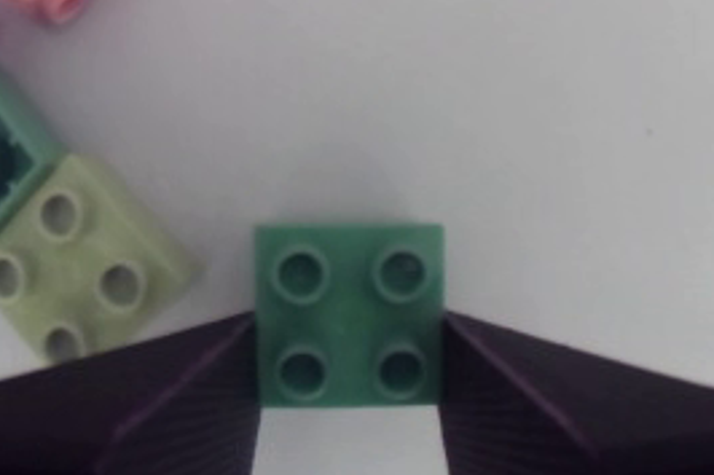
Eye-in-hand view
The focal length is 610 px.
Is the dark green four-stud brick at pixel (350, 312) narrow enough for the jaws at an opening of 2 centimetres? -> No.
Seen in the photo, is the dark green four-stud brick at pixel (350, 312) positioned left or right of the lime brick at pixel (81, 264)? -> Right.
